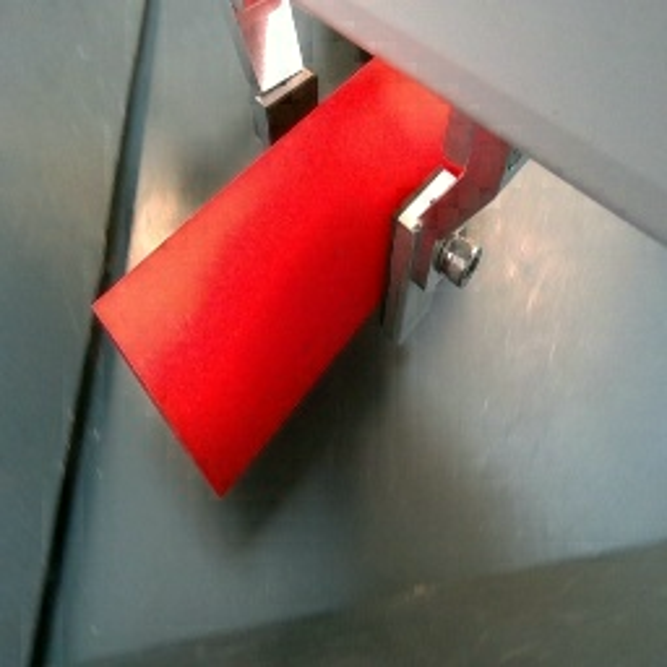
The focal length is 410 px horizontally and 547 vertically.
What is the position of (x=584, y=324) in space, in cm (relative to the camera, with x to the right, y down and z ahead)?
(10.2, -0.3, 15.9)

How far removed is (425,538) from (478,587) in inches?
0.74

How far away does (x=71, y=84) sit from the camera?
0.642 feet

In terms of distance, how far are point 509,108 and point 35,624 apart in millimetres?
149

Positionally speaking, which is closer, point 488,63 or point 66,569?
point 488,63

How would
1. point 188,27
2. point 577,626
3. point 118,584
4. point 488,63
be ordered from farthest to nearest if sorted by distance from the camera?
point 188,27, point 118,584, point 577,626, point 488,63

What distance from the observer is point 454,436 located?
0.462 ft

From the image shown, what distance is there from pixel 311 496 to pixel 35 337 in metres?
0.104

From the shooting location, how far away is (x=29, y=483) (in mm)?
122

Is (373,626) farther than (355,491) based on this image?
No

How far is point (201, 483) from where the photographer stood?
137mm

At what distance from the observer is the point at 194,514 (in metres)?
0.132

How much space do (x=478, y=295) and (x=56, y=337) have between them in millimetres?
162

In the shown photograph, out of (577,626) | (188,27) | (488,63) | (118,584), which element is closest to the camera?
(488,63)

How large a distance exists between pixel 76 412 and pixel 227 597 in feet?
0.239

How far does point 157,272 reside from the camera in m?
0.115

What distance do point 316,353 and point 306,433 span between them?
0.027 meters

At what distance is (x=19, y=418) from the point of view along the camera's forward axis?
127 mm

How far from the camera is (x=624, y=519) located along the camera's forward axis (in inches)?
4.97

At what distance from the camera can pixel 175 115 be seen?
0.231 meters

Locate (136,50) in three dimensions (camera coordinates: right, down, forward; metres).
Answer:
(-0.115, -0.129, 0.244)

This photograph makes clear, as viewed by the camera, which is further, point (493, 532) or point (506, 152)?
point (493, 532)

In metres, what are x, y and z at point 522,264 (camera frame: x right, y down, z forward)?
(0.084, -0.022, 0.174)
